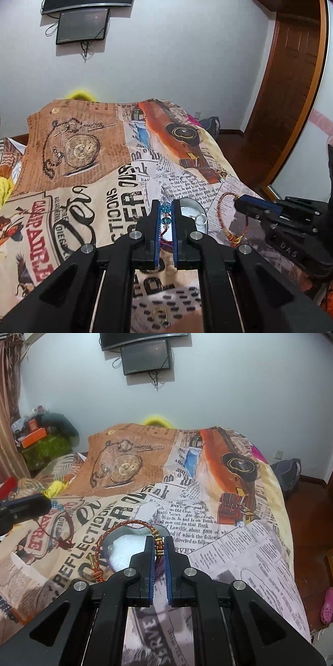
Which is nearer to the camera, would you say: the dish @ x=125, y=548 or pixel x=156, y=453?

dish @ x=125, y=548

Which is nearer to the camera, would you say: pixel x=54, y=405 or pixel x=90, y=466?

pixel x=90, y=466

Which is nearer to the camera, would you say: pixel x=178, y=610 or pixel x=196, y=530?

pixel x=178, y=610

